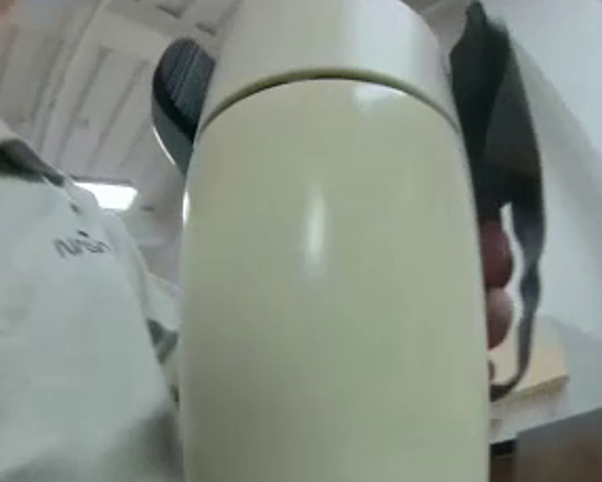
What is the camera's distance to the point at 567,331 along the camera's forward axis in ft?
4.113

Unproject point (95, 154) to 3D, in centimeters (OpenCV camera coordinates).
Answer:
(-144.6, -67.7, 219.0)

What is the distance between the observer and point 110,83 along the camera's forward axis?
1.808 meters

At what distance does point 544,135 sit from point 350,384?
1.915 metres

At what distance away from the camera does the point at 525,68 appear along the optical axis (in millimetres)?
1395

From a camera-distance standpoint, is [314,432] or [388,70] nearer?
[314,432]

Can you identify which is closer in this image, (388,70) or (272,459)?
(272,459)

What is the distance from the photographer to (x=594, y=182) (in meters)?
1.230

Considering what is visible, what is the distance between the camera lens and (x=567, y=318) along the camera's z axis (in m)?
1.263

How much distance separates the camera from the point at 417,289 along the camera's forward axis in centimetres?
5.4

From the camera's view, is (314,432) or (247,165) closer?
(314,432)

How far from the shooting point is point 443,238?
0.058 metres

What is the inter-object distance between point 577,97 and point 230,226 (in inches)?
68.72

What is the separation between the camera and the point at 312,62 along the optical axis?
72 millimetres

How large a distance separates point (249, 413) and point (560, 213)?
1838 mm

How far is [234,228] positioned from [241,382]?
29 millimetres

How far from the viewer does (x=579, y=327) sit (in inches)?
47.87

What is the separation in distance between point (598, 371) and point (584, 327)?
0.259m

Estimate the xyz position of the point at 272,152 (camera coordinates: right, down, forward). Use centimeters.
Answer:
(-0.6, -1.7, 6.5)

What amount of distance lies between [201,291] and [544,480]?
52.8cm

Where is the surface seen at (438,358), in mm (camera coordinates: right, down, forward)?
(24, 20, 50)
